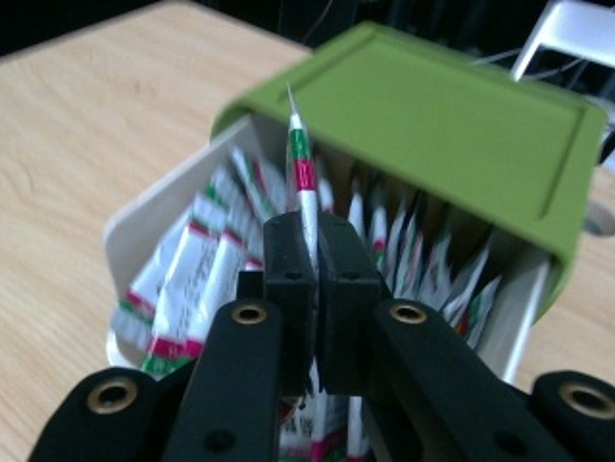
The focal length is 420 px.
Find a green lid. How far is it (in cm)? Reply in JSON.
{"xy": [485, 139], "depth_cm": 18.3}
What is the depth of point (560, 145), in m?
0.185
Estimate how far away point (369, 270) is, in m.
0.081
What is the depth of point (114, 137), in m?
0.363
